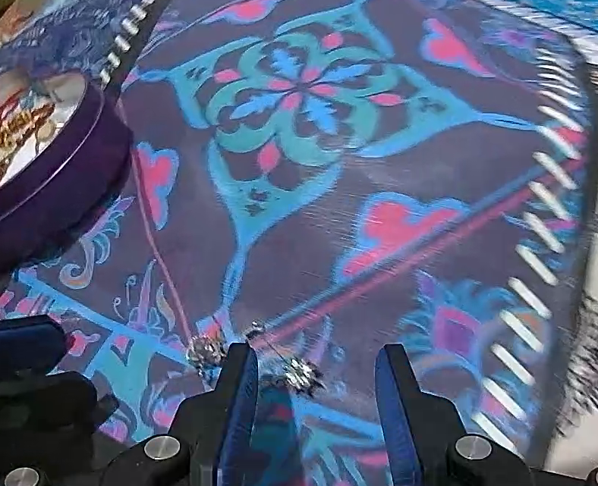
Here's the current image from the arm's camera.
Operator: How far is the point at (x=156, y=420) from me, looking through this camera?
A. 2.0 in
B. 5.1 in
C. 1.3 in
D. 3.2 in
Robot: B.
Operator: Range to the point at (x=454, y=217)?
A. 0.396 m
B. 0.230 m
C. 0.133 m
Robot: C.
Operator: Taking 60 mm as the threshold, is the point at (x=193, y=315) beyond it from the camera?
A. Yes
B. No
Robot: A.
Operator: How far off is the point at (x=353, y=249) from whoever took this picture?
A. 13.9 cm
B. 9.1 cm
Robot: A.
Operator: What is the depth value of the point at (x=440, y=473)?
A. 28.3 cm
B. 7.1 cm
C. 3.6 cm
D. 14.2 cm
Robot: B.
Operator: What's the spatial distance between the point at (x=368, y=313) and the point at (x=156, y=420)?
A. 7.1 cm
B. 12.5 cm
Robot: A.
